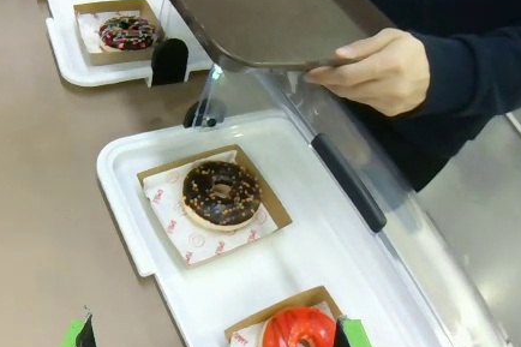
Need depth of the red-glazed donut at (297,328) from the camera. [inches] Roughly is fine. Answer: Approximately 17 in
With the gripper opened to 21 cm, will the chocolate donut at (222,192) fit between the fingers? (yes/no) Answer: Yes
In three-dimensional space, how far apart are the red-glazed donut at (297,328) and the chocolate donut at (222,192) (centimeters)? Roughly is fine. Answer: Approximately 18 cm
